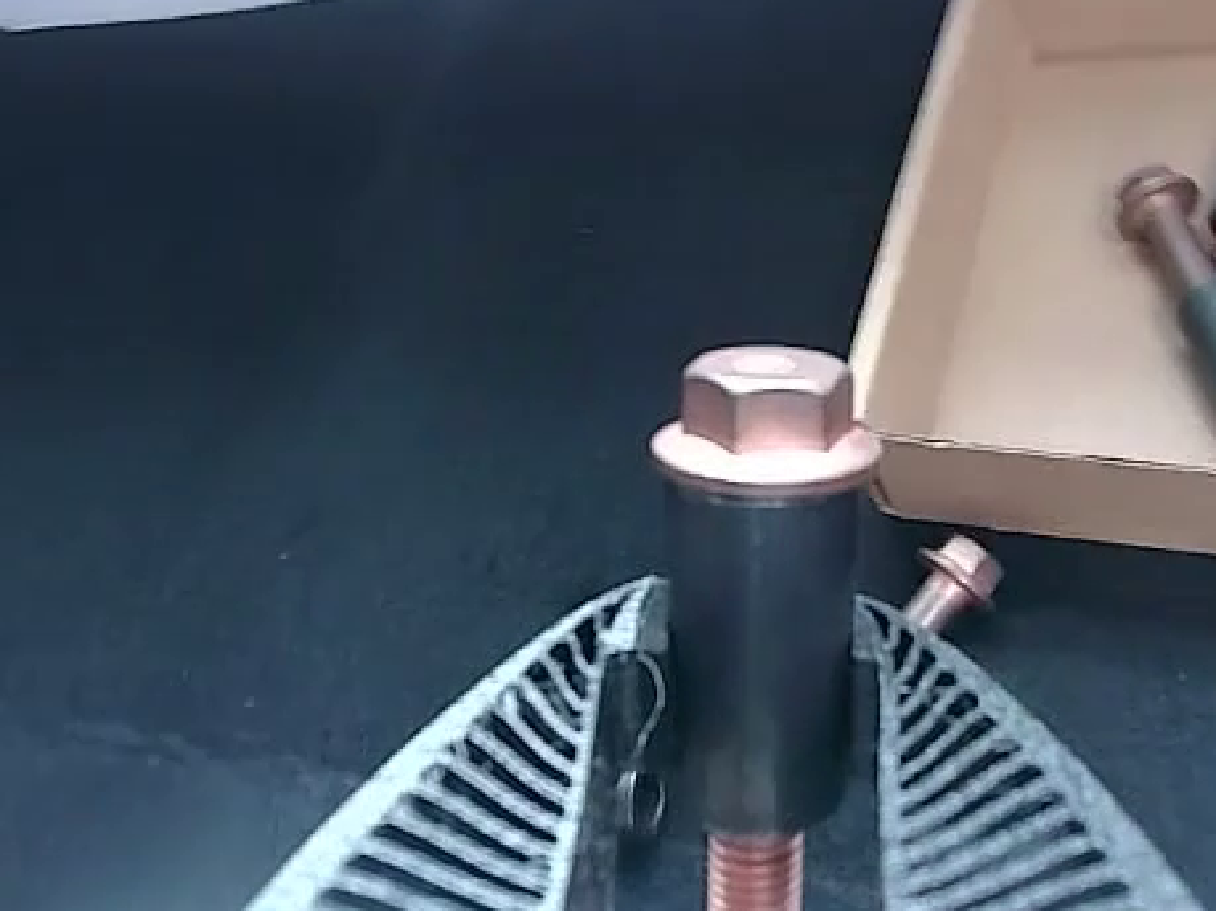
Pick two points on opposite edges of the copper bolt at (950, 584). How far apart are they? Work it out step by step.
Actual span ≈ 1.4 cm
Edge pixels: (928, 574), (988, 601)
Apparent span = √((988 - 928)² + (601 - 574)²) = 66 px
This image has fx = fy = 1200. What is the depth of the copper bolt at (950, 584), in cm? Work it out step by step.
Distance from the camera = focal length × actual span / apparent span = 1200 × 1.4 / 66 = 25.5 cm
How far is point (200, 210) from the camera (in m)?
0.44
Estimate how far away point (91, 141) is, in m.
0.50
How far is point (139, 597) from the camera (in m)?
0.35
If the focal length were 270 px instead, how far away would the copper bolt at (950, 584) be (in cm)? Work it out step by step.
Distance from the camera = focal length × actual span / apparent span = 270 × 1.4 / 66 = 5.7 cm
